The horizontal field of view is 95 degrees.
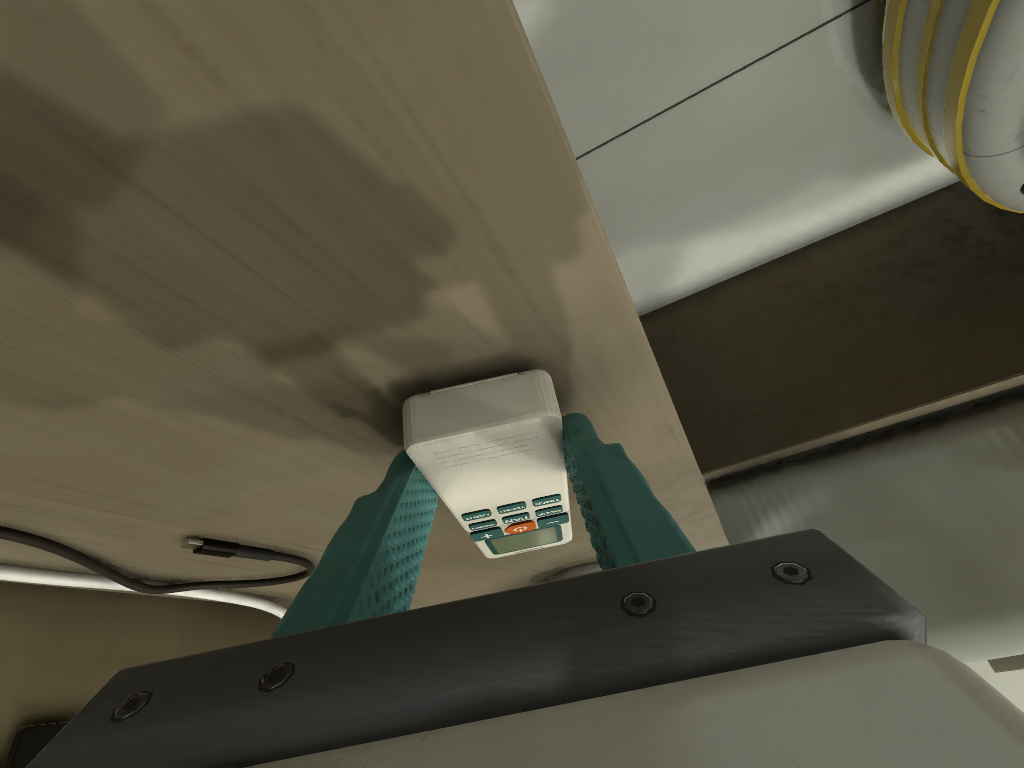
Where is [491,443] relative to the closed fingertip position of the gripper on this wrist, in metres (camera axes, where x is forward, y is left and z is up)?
(-0.030, 0.001, 0.010)

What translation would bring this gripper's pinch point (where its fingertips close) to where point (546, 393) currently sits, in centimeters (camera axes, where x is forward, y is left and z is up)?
(-3.2, -1.7, 2.6)

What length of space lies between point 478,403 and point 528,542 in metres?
0.133

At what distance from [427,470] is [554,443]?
45 mm

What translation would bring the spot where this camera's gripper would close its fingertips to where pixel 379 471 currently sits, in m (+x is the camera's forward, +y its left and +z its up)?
(0.030, 0.054, -0.010)

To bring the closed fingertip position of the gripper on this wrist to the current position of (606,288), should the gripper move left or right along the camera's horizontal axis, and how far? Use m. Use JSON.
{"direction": "right", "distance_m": 0.034}

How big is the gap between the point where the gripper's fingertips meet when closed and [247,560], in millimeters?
197

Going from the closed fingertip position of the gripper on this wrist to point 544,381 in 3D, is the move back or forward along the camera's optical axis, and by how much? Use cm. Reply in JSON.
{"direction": "back", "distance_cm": 2.9}

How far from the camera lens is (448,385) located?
167mm

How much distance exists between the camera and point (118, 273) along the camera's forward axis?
0.109 meters

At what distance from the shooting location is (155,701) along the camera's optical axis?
0.065m

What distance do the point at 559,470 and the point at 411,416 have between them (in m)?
0.064

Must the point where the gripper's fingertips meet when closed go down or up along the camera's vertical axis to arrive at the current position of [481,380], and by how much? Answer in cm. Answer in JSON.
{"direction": "up", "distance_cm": 3.1}

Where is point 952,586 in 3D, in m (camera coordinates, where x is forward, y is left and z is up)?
(0.512, -0.482, -0.221)

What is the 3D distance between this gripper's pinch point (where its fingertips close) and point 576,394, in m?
0.040

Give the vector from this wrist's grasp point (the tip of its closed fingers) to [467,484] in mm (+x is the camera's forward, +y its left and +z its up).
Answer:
(-5, 11, -9)

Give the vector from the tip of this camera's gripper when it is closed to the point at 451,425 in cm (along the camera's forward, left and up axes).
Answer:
(-3.5, 1.3, 1.6)

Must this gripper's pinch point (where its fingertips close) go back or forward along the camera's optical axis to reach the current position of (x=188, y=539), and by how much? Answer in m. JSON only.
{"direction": "forward", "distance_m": 0.053}

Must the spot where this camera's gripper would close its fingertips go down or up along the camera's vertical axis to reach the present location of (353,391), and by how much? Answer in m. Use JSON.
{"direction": "up", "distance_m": 0.027}

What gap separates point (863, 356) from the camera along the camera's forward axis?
624 mm
